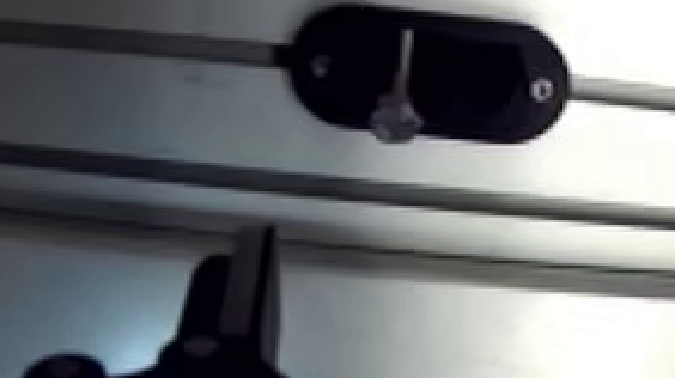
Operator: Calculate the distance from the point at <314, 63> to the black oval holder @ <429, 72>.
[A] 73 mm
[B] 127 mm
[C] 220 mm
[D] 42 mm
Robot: [D]
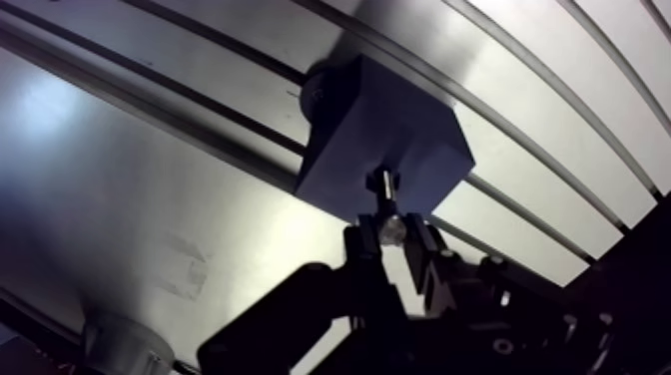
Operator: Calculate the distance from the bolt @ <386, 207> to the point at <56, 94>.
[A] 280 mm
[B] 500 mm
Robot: [A]
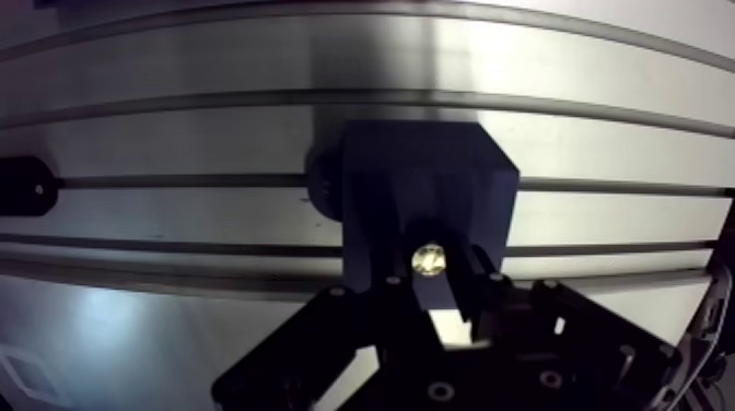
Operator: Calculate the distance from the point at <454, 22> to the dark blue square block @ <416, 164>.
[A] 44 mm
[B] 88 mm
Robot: [B]
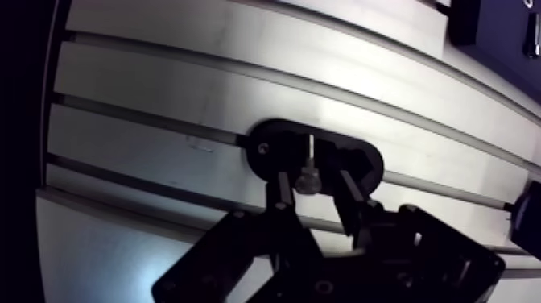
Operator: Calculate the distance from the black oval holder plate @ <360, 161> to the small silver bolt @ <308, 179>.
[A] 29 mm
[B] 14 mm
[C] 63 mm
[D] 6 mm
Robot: [C]
